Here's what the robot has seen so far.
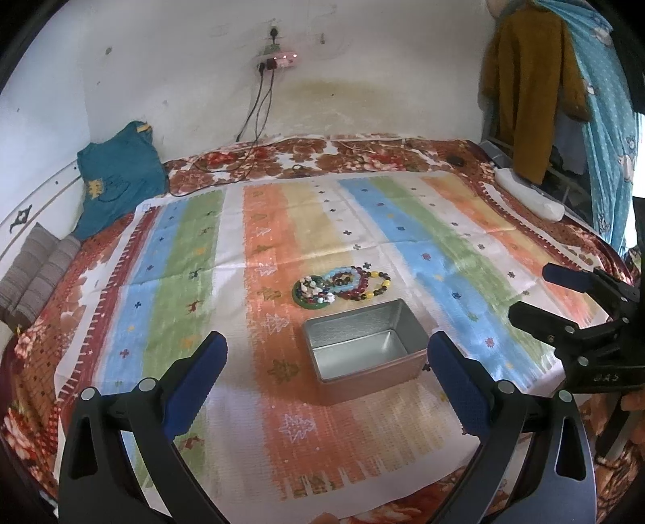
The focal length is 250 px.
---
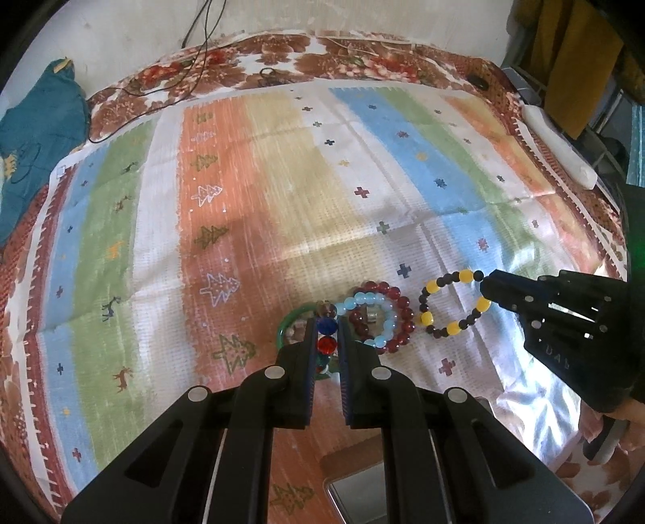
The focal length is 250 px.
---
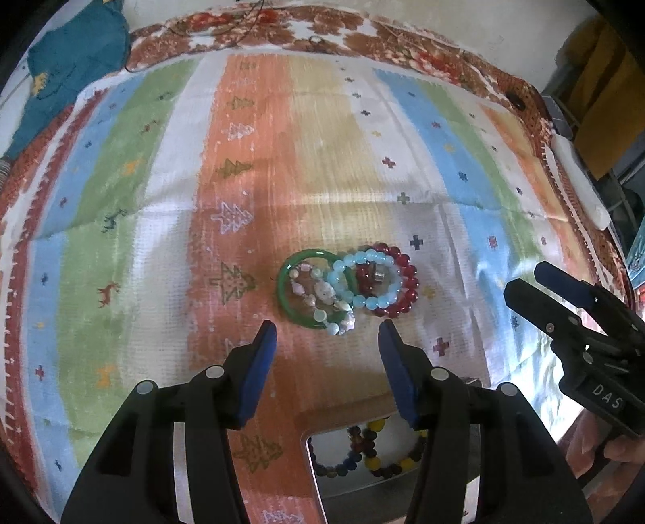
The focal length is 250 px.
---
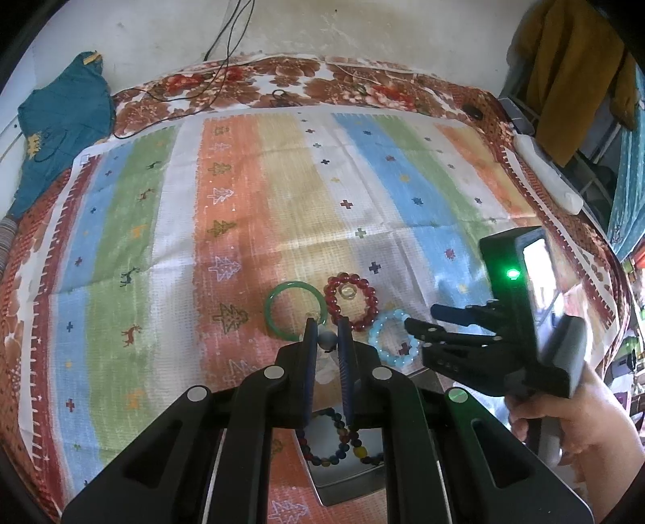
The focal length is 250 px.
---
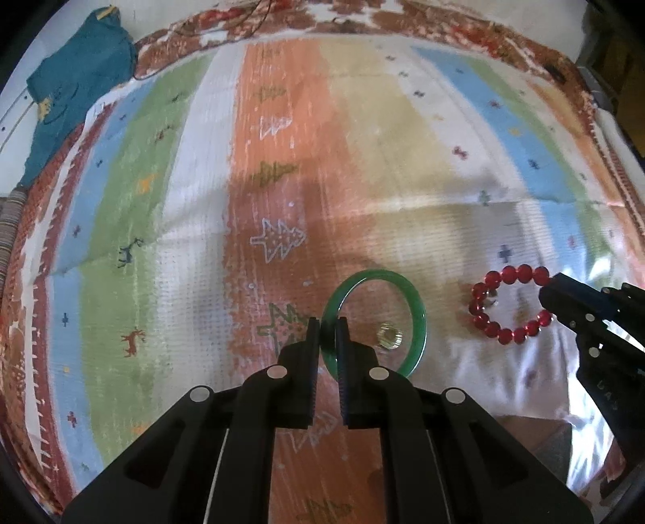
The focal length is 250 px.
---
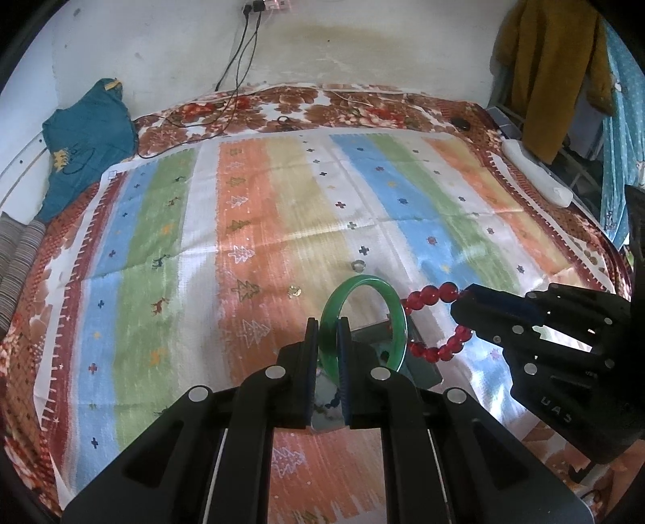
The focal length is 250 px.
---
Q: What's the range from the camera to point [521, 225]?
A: 20.2 inches
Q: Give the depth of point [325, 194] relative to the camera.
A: 18.7 inches
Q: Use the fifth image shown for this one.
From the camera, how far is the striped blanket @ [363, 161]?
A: 8.2 inches
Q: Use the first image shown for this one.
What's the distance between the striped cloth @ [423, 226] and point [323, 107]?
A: 29.3 inches
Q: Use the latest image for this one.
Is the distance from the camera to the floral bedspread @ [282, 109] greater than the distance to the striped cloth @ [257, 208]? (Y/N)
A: Y
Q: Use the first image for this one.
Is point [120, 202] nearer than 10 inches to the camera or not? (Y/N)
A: N
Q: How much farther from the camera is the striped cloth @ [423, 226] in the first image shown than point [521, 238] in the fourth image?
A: 19.5 inches
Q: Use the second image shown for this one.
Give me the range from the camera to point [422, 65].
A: 22.2 inches
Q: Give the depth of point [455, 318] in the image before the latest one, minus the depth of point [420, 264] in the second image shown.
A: -3.9 inches
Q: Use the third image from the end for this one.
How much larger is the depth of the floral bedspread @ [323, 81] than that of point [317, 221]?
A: 10.4 inches
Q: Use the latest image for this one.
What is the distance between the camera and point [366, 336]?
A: 10.2 inches
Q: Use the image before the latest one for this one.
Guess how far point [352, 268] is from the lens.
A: 7.0 inches
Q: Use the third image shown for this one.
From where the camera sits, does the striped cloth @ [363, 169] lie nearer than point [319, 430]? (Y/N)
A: N
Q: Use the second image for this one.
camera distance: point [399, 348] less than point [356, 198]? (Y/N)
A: Y
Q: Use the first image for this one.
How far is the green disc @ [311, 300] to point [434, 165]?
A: 35.7 inches
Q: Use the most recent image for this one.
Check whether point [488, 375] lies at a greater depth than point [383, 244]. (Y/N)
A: N
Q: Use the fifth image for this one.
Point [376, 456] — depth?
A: 5.3 inches
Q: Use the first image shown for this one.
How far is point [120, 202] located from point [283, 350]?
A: 31.4 inches
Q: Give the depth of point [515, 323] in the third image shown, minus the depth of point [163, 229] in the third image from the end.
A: -1.8 inches
